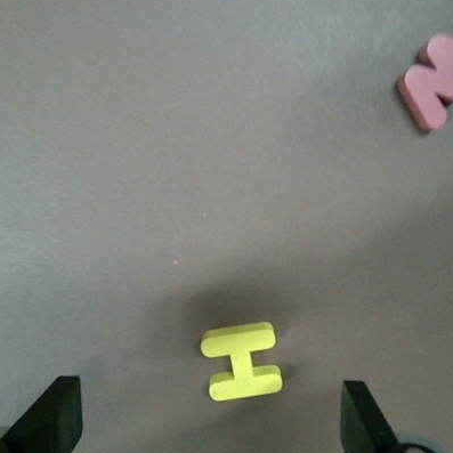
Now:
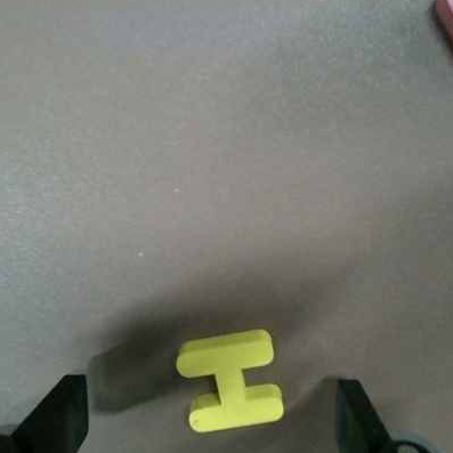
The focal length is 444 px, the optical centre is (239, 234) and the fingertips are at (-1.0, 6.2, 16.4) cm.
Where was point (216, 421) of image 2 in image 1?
[230, 392]
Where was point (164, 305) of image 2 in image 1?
[192, 301]
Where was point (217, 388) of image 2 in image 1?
[231, 366]
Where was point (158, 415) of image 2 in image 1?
[184, 385]
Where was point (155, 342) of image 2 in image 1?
[184, 329]
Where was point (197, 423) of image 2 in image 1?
[216, 394]
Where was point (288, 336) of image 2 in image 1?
[286, 327]
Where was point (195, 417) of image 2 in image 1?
[214, 388]
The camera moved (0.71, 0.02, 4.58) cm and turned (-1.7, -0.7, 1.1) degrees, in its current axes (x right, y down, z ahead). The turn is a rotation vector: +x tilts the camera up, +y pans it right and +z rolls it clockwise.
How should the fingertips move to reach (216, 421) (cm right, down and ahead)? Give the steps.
Match in image 1: (230, 392)
Lens distortion: small
Without the rotation = (230, 392) rotated by (1.7, 0.7, -1.1) degrees = (238, 377)
Parallax in y = 377 - 421 = -44 px
Pixels from centre = 377 - 234 = 143 px
Depth = (focal length * move down - pixels from centre * move ahead) / parallax = (444 * 0.02 - 143 * 4.58) / (-44) = (8.88 - 654.94) / (-44) = -646.06 / (-44) = 14.7 cm
Right of the camera = (x - centre x) * depth / focal length = (216 - 239) * 14.7 / 444 = -0.8 cm
Down from the camera = (y - centre y) * depth / focal length = (421 - 234) * 14.7 / 444 = 6.2 cm
From the fingertips = (right, down, depth) - fingertips = (-0.8, 6.2, 14.7) - (-1.0, 6.2, 16.4) = (0.2, 0.0, -1.7) cm
Is that point where the fingertips would close? yes
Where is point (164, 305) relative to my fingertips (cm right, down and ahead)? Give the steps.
Match in image 1: (192, 301)
Lens distortion: small
Without the rotation = (192, 301) rotated by (1.7, 0.7, -1.1) degrees = (199, 288)
Parallax in x = 199 - 164 = 35 px
Pixels from centre = 199 - 239 = -40 px
Depth = (focal length * move right - pixels from centre * move ahead) / parallax = (444 * 0.71 - (-40) * 4.58) / 35 = (315.24 - (-183.2)) / 35 = 498.44 / 35 = 14.2 cm
Right of the camera = (x - centre x) * depth / focal length = (164 - 239) * 14.2 / 444 = -2.4 cm
Down from the camera = (y - centre y) * depth / focal length = (305 - 234) * 14.2 / 444 = 2.3 cm
From the fingertips = (right, down, depth) - fingertips = (-2.4, 2.3, 14.2) - (-1.0, 6.2, 16.4) = (-1.4, -3.9, -2.2) cm
Is that point where the fingertips would close? no
